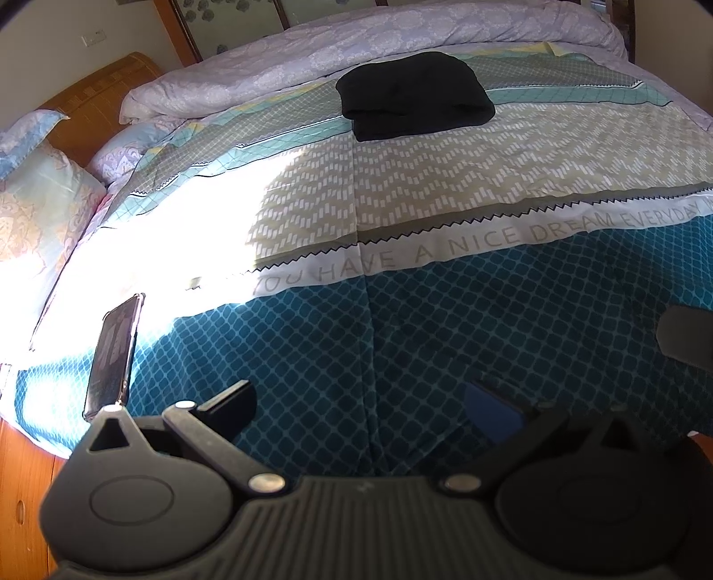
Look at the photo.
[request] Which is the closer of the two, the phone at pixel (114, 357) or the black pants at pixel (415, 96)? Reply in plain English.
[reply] Going with the phone.
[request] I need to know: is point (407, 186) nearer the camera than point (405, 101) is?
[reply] yes
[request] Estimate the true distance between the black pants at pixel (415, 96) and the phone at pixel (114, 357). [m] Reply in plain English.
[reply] It's about 0.511 m.
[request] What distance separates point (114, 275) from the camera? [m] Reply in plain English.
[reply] 0.406 m, roughly.
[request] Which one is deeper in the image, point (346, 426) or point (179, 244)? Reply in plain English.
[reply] Farther: point (179, 244)
